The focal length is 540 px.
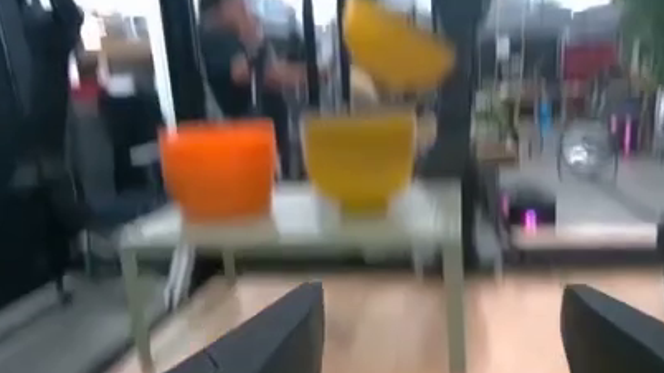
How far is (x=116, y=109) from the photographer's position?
2421 mm

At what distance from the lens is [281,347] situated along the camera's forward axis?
76 millimetres

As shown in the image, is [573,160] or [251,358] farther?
[573,160]

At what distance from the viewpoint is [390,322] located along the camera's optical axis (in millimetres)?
657

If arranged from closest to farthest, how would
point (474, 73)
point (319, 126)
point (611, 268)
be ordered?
point (319, 126) → point (474, 73) → point (611, 268)

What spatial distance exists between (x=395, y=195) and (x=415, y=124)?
0.085 metres

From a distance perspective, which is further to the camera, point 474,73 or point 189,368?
point 474,73

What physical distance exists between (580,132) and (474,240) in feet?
10.989

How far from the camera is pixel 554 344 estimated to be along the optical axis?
56.6 cm

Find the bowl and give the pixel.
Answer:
(392, 35)

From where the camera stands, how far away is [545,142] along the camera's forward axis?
365.7 cm

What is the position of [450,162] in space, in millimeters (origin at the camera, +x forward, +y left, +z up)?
(701, -158, 32)

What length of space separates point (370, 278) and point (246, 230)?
1.045 feet

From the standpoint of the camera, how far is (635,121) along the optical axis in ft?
12.262

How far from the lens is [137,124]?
2464 mm

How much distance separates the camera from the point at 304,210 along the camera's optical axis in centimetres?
62.2

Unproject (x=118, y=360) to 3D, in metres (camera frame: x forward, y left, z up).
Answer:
(0.625, 0.245, -0.202)

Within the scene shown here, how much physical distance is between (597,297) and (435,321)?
587 millimetres
